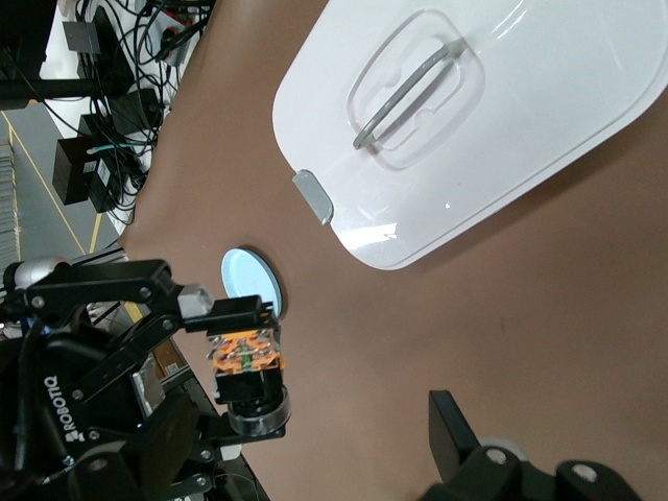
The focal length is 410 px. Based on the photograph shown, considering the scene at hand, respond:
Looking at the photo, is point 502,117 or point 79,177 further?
point 79,177

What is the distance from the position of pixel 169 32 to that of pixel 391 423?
2.735 ft

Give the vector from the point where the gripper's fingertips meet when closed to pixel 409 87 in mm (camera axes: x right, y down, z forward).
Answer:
(66, -184, 139)

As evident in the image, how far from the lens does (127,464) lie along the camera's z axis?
0.11 m

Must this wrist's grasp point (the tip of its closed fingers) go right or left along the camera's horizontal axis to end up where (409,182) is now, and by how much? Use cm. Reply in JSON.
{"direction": "right", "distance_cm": 7.8}

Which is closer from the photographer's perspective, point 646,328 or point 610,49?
point 610,49

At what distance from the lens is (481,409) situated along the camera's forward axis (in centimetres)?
60.2

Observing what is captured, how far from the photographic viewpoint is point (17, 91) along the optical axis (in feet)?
2.98

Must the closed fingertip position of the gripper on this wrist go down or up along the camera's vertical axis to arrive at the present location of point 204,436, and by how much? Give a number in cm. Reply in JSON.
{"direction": "down", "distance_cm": 8.2}

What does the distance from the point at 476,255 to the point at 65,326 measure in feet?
1.47

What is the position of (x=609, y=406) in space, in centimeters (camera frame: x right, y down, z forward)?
(32.5, 18.4, 47.7)

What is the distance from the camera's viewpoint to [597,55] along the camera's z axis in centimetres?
25.4

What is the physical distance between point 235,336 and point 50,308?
0.383 feet

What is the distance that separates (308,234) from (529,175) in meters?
0.46

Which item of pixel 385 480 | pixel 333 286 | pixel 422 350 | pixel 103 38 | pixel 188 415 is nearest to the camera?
pixel 188 415

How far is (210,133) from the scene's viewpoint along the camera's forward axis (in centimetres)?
80.9

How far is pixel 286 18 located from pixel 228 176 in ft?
1.09

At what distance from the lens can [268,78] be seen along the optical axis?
656mm

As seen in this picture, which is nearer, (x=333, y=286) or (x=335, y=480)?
(x=333, y=286)

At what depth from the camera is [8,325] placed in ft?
0.88

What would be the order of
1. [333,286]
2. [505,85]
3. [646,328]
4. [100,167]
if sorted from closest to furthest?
[505,85] < [646,328] < [333,286] < [100,167]

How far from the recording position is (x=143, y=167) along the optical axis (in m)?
1.05

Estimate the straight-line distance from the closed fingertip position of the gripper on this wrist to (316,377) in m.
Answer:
0.72

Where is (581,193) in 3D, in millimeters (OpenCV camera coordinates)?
(258, -61, 421)

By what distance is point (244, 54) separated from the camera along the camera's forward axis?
0.67m

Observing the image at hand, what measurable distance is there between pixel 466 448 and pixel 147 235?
1.22 meters

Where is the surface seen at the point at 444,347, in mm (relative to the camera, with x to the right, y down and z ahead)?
(163, 143, 609)
